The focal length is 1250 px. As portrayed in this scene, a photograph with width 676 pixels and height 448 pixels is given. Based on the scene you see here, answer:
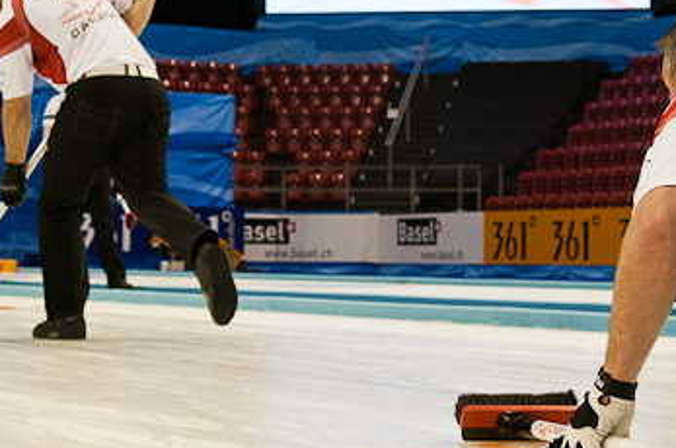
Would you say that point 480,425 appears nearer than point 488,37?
Yes

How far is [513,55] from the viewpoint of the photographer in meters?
18.5

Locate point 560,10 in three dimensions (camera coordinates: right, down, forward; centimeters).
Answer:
(325, -312, 1814)

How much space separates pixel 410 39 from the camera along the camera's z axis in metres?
18.9

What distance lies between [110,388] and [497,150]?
14.4 m

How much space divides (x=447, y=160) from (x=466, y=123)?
0.88 metres

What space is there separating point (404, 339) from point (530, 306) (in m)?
2.07

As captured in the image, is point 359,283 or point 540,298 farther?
point 359,283

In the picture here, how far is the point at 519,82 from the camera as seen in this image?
18.0 m

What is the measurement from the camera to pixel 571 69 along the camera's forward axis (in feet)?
58.4

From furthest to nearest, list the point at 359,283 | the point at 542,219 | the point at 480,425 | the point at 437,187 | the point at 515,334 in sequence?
the point at 437,187
the point at 542,219
the point at 359,283
the point at 515,334
the point at 480,425

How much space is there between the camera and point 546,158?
640 inches

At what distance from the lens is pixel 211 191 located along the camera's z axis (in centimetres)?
1457

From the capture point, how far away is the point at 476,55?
61.4 ft

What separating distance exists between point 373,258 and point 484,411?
13.0 m

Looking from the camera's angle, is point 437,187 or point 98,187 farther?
point 437,187

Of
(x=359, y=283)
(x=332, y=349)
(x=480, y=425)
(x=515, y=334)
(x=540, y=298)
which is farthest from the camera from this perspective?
(x=359, y=283)

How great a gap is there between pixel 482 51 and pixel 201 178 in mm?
5945

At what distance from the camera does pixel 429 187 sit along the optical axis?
16.5 meters

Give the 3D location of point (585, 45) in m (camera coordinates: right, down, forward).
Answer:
(3.57, -2.57, 17.93)

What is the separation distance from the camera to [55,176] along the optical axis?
4.20 metres

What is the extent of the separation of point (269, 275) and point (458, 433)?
11.3 metres

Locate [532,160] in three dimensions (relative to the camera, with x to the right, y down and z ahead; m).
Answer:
(2.59, -0.84, 16.61)
